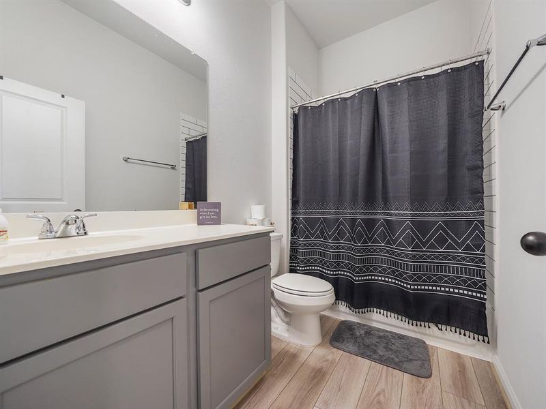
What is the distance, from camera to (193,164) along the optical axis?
1.47 meters

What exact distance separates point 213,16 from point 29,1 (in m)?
1.01

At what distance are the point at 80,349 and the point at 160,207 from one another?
2.68ft

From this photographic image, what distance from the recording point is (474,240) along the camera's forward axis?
1394mm

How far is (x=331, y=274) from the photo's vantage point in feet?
6.26

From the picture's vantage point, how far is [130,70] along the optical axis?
47.6 inches

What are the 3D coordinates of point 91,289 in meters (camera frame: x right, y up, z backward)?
(-0.48, -0.23, -0.61)

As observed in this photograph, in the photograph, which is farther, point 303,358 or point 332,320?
point 332,320

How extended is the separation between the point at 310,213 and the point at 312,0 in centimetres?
188

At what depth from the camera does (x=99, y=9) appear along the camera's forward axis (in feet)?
3.51

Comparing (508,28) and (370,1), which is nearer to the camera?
(508,28)

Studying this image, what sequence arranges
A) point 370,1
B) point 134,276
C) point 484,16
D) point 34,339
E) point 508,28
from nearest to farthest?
point 34,339
point 134,276
point 508,28
point 484,16
point 370,1

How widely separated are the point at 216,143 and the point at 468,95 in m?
1.63

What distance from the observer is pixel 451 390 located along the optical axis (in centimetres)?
121

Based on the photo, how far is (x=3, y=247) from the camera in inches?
29.5

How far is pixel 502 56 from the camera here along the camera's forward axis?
120 centimetres

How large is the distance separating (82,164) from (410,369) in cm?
204

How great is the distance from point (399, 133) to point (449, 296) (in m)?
1.13

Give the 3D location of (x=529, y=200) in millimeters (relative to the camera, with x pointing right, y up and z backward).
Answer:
(1037, 15, -937)

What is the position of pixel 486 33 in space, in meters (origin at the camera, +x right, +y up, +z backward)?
(1.36, 1.09, -1.47)

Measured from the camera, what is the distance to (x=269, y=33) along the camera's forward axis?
2.11 meters

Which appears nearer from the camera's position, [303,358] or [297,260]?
[303,358]

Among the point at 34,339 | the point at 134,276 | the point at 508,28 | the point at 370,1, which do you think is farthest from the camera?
the point at 370,1
